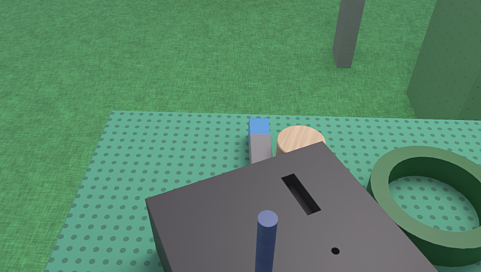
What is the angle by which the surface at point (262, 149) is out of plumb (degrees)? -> about 90 degrees
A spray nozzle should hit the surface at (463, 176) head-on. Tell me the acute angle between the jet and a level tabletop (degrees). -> about 0 degrees
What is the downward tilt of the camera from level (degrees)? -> about 42 degrees
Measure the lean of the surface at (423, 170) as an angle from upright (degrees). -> about 0 degrees
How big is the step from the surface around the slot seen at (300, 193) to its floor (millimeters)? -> about 12 mm
